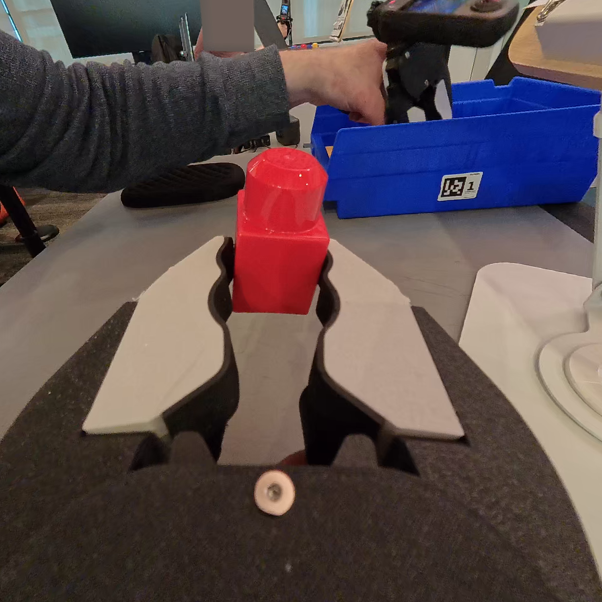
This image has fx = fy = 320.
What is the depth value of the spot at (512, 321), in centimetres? 24.5 cm
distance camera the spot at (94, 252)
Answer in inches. 13.8 in
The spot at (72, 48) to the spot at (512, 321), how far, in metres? 4.404 m
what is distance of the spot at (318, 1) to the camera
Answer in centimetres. 374.5 cm
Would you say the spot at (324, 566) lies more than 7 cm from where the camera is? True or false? false
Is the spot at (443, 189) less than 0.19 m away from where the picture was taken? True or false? false
